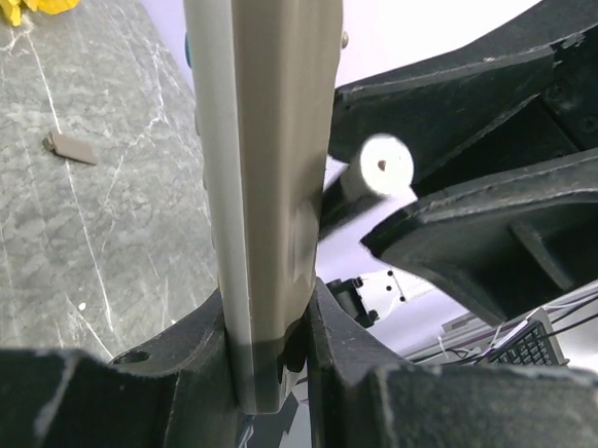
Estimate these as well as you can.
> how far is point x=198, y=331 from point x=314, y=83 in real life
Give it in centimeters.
about 5.8 centimeters
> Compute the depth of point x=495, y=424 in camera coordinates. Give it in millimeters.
about 29 millimeters
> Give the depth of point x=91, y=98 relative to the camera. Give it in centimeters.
about 46.9 centimeters
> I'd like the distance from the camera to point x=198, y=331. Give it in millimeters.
about 88 millimeters
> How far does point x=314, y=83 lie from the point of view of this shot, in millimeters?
about 62 millimeters
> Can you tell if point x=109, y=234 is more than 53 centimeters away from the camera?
no
